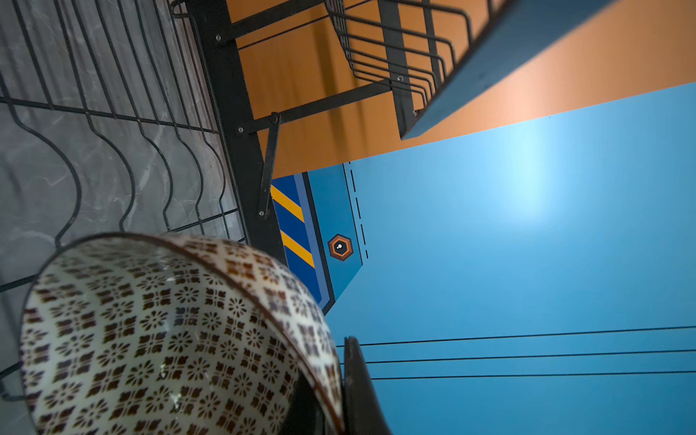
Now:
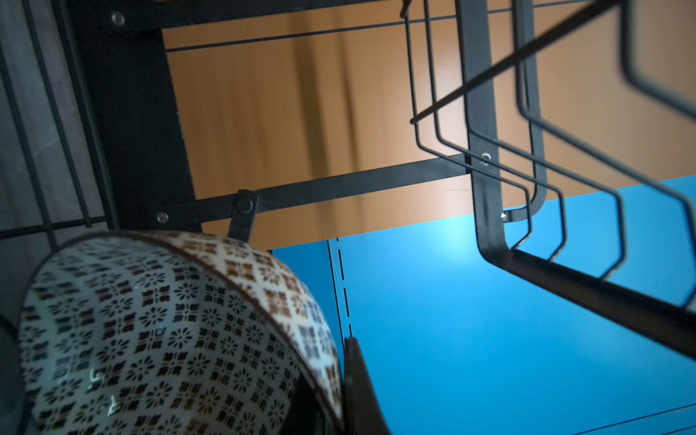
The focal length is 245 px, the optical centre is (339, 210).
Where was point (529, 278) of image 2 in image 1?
[406, 138]
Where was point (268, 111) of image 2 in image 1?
[300, 77]
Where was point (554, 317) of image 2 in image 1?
[540, 226]
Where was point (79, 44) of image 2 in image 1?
[205, 52]
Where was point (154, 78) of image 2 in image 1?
[234, 63]
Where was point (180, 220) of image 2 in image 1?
[247, 130]
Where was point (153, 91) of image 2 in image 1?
[234, 69]
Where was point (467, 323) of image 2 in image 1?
[454, 227]
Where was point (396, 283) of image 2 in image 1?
[394, 194]
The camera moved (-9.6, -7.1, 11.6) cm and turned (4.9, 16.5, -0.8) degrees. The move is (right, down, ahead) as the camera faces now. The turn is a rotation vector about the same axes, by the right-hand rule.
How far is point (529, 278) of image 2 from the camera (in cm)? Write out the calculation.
Same point in image 1: (406, 138)
Lens distortion: small
With the camera's turn undone = (406, 138) rotated by (-4.9, -16.5, 0.8) degrees = (334, 163)
Disparity in x = 334 − 529 = -195 px
Pixels from centre = 334 − 339 = -5 px
Depth = (focal length × move right − pixels from centre × move ahead) ÷ disparity = (245 × (-9.6) − (-5) × 11.6) ÷ (-195) = (-2352 − (-58)) ÷ (-195) = -2294 ÷ (-195) = 11.8 cm
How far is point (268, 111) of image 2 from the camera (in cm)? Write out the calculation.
Same point in image 1: (300, 77)
Lens distortion: small, but non-square pixels can throw off triangulation
Estimated depth ≈ 25.5 cm
